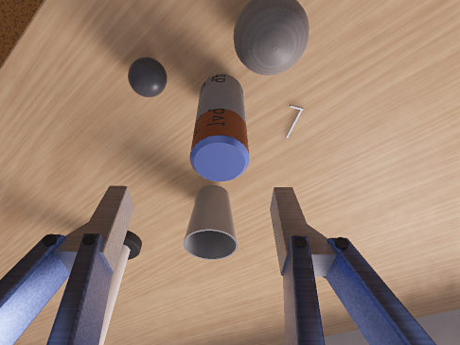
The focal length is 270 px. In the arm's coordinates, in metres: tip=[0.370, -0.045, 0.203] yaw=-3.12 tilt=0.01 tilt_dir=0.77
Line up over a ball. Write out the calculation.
Ball: at (271, 33)
Going straight down, the gripper lands at: (215, 43)
Gap right in the picture ≈ 0.049 m
Gap up in the picture ≈ 0.029 m
Picture right, in the arm's axes = (cos(yaw), sin(yaw)) = (cos(-3.12), sin(-3.12)) = (-1.000, -0.022)
Picture up, in the arm's axes = (-sin(yaw), cos(yaw)) = (0.022, -1.000)
Move = gap right × picture right + gap up × picture up = 0.049 × (-1.000, -0.022) + 0.029 × (0.022, -1.000) = (-0.048, -0.030) m
Target = tip + move = (0.370, -0.045) + (-0.048, -0.030) = (0.322, -0.075) m
Length of the move = √((-0.048)² + (-0.030)²) = 0.057 m
Lined up already (within 0.02 m)? 0.057 ≥ 0.02, so no
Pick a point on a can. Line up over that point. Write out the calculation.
Can: at (220, 130)
Going straight down, the gripper lands at: (215, 43)
Gap right in the picture ≈ 0.007 m
Gap up in the picture ≈ -0.032 m
Picture right, in the arm's axes = (cos(yaw), sin(yaw)) = (cos(-3.12), sin(-3.12)) = (-1.000, -0.022)
Picture up, in the arm's axes = (-sin(yaw), cos(yaw)) = (0.022, -1.000)
Move = gap right × picture right + gap up × picture up = 0.007 × (-1.000, -0.022) + (-0.032) × (0.022, -1.000) = (-0.008, 0.032) m
Target = tip + move = (0.370, -0.045) + (-0.008, 0.032) = (0.362, -0.013) m
Length of the move = √((-0.008)² + 0.032²) = 0.033 m
Lined up already (within 0.02 m)? 0.033 ≥ 0.02, so no
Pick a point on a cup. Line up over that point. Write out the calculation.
Cup: at (211, 217)
Going straight down, the gripper lands at: (215, 43)
Gap right in the picture ≈ -0.006 m
Gap up in the picture ≈ -0.211 m
Picture right, in the arm's axes = (cos(yaw), sin(yaw)) = (cos(-3.12), sin(-3.12)) = (-1.000, -0.022)
Picture up, in the arm's axes = (-sin(yaw), cos(yaw)) = (0.022, -1.000)
Move = gap right × picture right + gap up × picture up = -0.006 × (-1.000, -0.022) + (-0.211) × (0.022, -1.000) = (0.001, 0.211) m
Target = tip + move = (0.370, -0.045) + (0.001, 0.211) = (0.371, 0.166) m
Length of the move = √(0.001² + 0.211²) = 0.211 m
Lined up already (within 0.02 m)? 0.211 ≥ 0.02, so no
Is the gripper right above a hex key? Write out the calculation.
Hex key: at (295, 119)
Going straight down, the gripper lands at: (215, 43)
Gap right in the picture ≈ 0.104 m
Gap up in the picture ≈ -0.093 m
Picture right, in the arm's axes = (cos(yaw), sin(yaw)) = (cos(-3.12), sin(-3.12)) = (-1.000, -0.022)
Picture up, in the arm's axes = (-sin(yaw), cos(yaw)) = (0.022, -1.000)
Move = gap right × picture right + gap up × picture up = 0.104 × (-1.000, -0.022) + (-0.093) × (0.022, -1.000) = (-0.106, 0.091) m
Target = tip + move = (0.370, -0.045) + (-0.106, 0.091) = (0.264, 0.046) m
Length of the move = √((-0.106)² + 0.091²) = 0.140 m
Lined up (within 0.02 m)? 0.140 ≥ 0.02, so no
